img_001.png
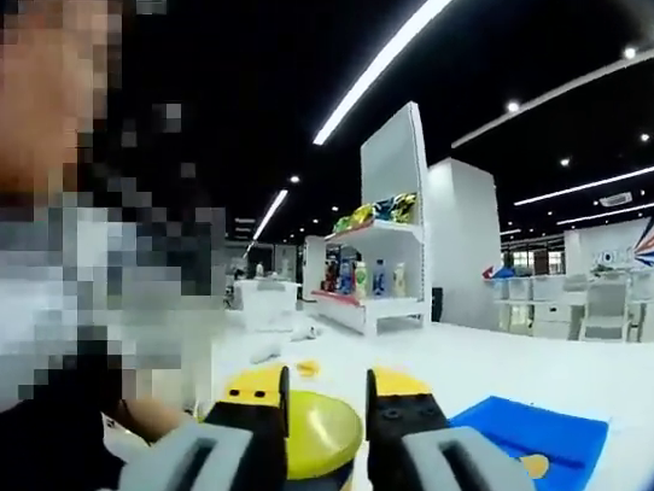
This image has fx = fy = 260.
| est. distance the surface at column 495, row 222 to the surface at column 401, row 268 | 2.60 meters |
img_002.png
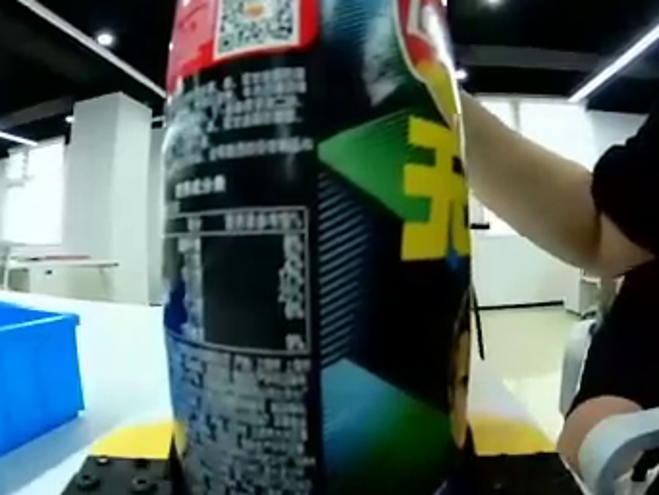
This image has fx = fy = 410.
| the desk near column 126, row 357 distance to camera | 0.39 meters |
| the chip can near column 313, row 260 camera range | 0.06 meters |
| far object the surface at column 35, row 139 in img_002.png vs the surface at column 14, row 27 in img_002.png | the surface at column 35, row 139 in img_002.png |
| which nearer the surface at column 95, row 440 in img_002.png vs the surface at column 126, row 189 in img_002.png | the surface at column 95, row 440 in img_002.png |
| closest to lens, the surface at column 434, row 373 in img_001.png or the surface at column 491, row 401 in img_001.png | the surface at column 491, row 401 in img_001.png |
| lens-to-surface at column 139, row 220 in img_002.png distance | 4.07 meters |
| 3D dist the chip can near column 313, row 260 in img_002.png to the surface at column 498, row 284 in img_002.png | 4.50 meters |
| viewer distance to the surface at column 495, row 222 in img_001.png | 2.97 meters |
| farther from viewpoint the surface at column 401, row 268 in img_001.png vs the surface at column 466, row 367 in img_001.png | the surface at column 401, row 268 in img_001.png |
